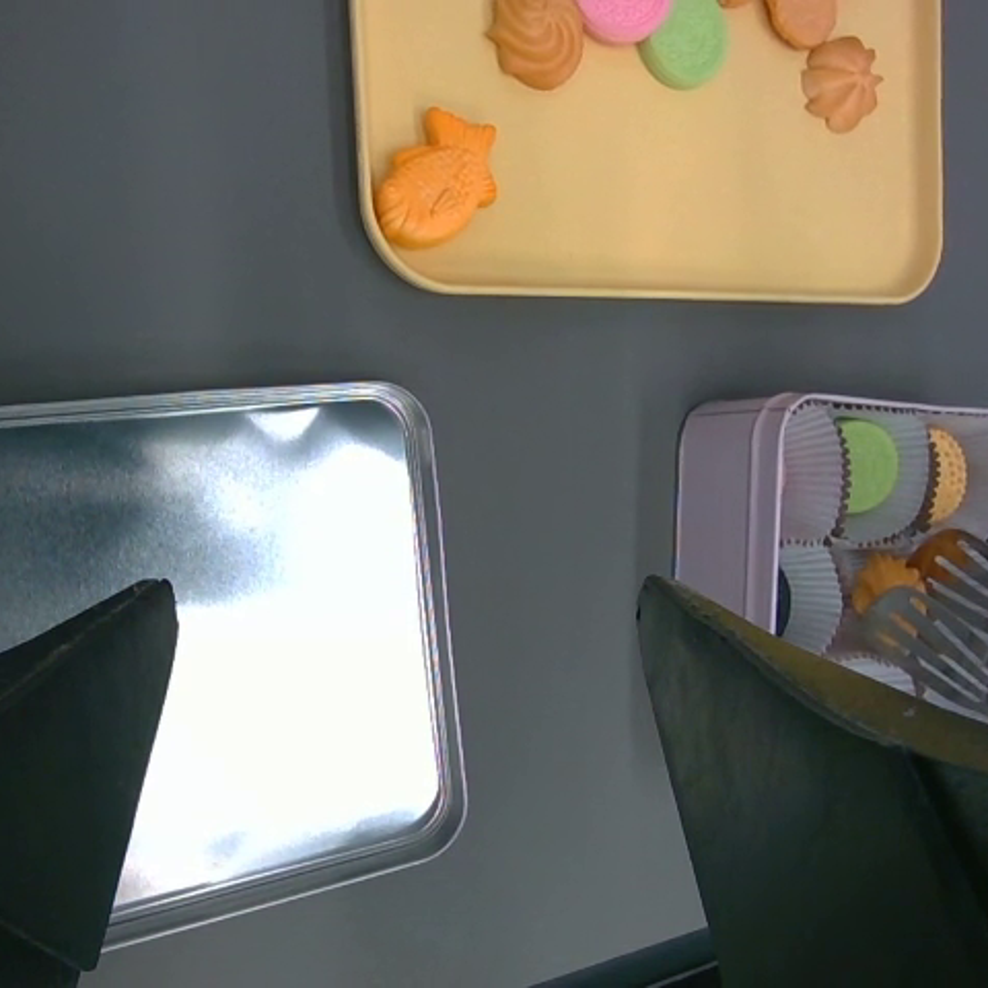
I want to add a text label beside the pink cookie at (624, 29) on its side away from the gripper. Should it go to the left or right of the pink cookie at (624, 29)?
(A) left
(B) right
B

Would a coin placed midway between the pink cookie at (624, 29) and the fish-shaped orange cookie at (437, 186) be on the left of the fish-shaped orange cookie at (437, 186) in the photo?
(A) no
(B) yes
A

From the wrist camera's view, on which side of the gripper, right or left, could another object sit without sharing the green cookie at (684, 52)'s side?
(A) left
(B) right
A

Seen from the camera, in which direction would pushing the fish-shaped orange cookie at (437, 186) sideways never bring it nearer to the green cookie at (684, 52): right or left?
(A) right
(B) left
B

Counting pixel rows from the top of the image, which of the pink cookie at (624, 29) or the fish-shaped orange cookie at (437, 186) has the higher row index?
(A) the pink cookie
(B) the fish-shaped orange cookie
B

